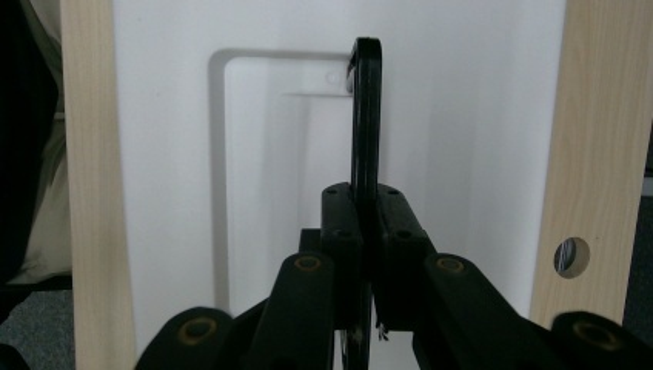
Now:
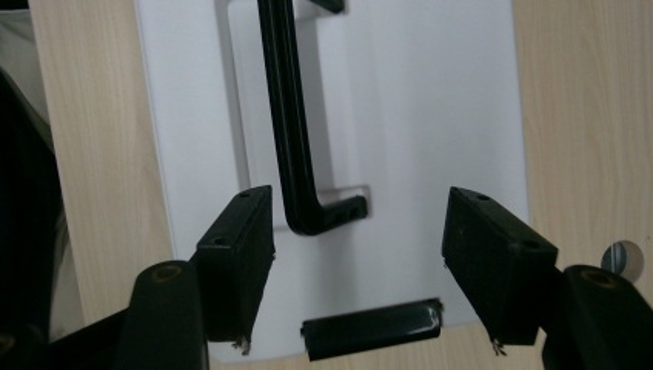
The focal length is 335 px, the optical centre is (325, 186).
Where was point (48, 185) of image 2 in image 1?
[43, 103]
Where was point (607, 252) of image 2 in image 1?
[559, 247]
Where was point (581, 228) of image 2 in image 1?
[544, 221]
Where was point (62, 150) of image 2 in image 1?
[70, 65]
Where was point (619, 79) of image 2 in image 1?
[599, 93]
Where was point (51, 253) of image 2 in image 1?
[37, 173]
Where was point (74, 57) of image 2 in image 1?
out of view
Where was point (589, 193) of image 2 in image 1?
[556, 191]
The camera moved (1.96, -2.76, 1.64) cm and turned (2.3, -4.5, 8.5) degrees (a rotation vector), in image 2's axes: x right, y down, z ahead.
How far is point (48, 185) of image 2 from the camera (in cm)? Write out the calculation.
Same point in image 1: (43, 103)
Lens distortion: small
With the camera's turn undone = (43, 103) rotated by (-2.3, 4.5, -8.5) degrees = (79, 159)
Parallax in x = 79 - 48 = 31 px
Pixels from centre = 79 - 325 = -246 px
Depth = (focal length · move right - pixels from centre · move ahead) / parallax = (335 · 1.96 - (-246) · 1.64) / 31 = (656.6 - (-403.44)) / 31 = 1060.04 / 31 = 34.2 cm
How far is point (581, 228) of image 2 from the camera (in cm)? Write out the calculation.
Same point in image 1: (544, 221)
Lens distortion: small
With the camera's turn undone = (544, 221) rotated by (-2.3, 4.5, -8.5) degrees = (588, 200)
Parallax in y = 200 - 228 = -28 px
Pixels from centre = 200 - 186 = 14 px
Depth = (focal length · move down - pixels from centre · move ahead) / parallax = (335 · (-2.76) - 14 · 1.64) / (-28) = (-924.6 - 22.96) / (-28) = -947.56 / (-28) = 33.8 cm
